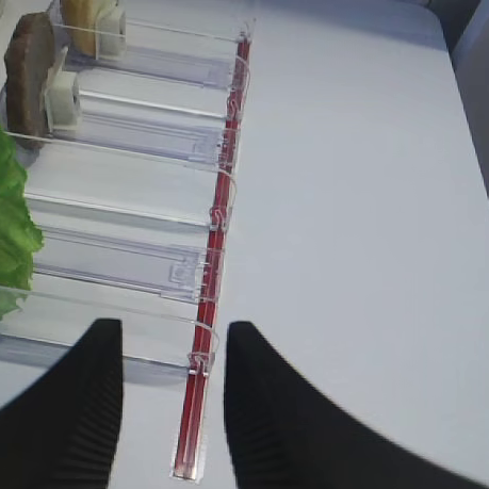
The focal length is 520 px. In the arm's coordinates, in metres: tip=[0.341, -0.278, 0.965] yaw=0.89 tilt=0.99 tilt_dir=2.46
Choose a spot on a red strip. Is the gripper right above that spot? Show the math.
Red strip: pixel (211, 319)
Spot straight below the gripper: (171, 484)
Gap right in the image: about 0.023 m
Gap up in the image: about 0.094 m
Image right, in the arm's axes = (cos(yaw), sin(yaw)) = (cos(0.89), sin(0.89)) = (0.629, 0.777)
Image up, in the arm's axes = (-sin(yaw), cos(yaw)) = (-0.777, 0.629)
Move = gap right * image right + gap up * image up = 0.023 * (0.629, 0.777) + 0.094 * (-0.777, 0.629) = (-0.059, 0.077) m
New position = tip + move = (0.341, -0.278) + (-0.059, 0.077) = (0.282, -0.201) m
Length of the move = sqrt((-0.059)^2 + 0.077^2) = 0.097 m
Lined up (within 0.02 m)? 0.097 >= 0.02, so no
